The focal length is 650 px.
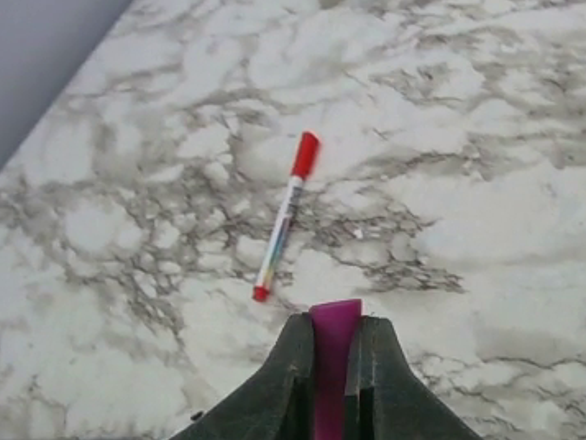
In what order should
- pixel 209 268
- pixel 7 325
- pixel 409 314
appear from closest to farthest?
1. pixel 409 314
2. pixel 209 268
3. pixel 7 325

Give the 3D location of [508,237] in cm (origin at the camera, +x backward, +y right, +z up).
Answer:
(-38.0, 13.0, -1.0)

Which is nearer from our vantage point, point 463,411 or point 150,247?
point 463,411

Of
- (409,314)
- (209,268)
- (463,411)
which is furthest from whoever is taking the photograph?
(209,268)

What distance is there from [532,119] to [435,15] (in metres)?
0.153

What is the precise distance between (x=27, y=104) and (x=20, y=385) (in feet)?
1.204

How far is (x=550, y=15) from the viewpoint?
46.6cm

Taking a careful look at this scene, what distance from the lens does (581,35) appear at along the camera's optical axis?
44.1cm

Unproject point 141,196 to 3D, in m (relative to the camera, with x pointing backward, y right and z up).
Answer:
(-0.579, -0.129, 0.020)

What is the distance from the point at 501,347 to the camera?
34.3cm

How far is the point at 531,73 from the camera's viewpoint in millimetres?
444

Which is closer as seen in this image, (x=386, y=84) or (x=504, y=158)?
(x=504, y=158)

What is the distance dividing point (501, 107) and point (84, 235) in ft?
1.210

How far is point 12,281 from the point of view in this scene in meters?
0.600

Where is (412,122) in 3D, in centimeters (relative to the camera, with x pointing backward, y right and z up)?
(-47.2, 8.8, 7.2)

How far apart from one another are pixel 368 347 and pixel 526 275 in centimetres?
27.1

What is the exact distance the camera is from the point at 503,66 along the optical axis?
0.460m

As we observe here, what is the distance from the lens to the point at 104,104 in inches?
27.64

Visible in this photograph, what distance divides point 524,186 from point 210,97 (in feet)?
1.064

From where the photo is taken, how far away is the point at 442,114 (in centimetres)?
46.2

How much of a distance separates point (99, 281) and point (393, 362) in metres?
0.466

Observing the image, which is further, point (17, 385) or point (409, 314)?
point (17, 385)

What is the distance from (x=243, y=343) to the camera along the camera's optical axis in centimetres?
43.3
